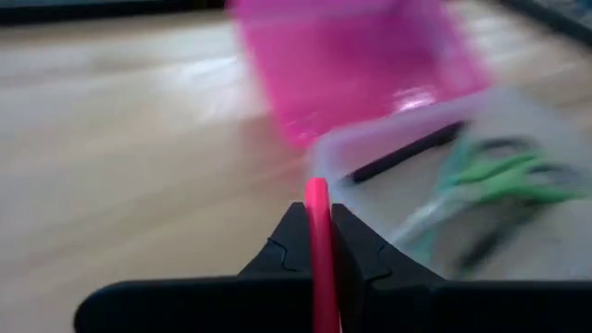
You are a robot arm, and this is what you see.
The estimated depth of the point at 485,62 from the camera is 15 inches.
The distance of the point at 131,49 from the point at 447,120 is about 12 inches.
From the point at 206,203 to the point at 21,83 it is 7 inches.
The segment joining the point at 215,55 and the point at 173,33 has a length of 2 inches.
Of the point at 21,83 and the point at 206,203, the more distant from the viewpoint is the point at 21,83.
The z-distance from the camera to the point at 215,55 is 12 inches.
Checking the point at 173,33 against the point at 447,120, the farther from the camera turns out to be the point at 173,33.
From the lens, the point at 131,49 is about 11 inches away.
